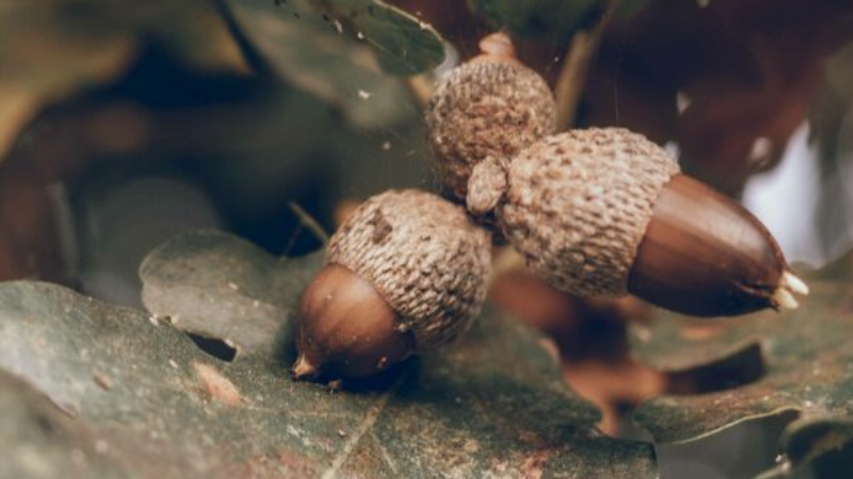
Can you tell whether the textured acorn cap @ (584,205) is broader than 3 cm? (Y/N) N
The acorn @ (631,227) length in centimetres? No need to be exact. 3 cm
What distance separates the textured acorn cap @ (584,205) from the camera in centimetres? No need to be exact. 15 cm
